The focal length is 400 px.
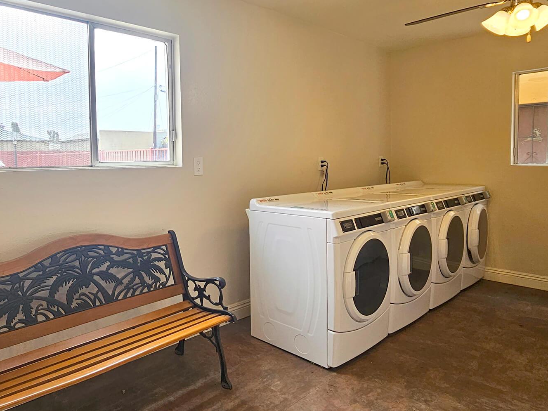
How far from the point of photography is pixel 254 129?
10.1 feet

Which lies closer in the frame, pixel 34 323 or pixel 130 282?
pixel 34 323

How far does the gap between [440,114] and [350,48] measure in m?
1.15

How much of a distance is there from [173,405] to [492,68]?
4.00 meters

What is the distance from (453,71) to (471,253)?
1781mm

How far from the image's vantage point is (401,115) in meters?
4.69

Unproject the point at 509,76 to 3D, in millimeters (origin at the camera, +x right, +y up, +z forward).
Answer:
(2052, 1198, 4089)

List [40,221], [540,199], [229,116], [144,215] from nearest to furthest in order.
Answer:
[40,221]
[144,215]
[229,116]
[540,199]

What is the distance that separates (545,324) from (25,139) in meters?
3.65

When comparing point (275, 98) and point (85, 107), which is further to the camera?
point (275, 98)

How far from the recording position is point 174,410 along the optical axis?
193cm

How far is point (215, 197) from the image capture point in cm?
279

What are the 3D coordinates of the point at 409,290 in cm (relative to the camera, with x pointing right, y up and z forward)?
(86, -56, 299)

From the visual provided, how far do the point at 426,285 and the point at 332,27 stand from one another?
231cm

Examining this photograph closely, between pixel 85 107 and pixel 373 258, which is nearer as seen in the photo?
pixel 85 107

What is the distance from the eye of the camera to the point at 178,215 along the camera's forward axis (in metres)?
2.54

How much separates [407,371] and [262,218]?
3.81 feet

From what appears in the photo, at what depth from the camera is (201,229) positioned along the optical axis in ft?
8.92

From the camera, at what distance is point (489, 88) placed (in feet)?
13.7

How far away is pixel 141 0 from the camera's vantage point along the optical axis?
2216mm

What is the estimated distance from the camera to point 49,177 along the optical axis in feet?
6.11

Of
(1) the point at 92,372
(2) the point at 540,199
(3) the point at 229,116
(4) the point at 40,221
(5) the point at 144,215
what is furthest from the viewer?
(2) the point at 540,199

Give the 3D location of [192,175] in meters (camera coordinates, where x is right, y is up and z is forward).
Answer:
(-0.56, 0.20, 2.61)
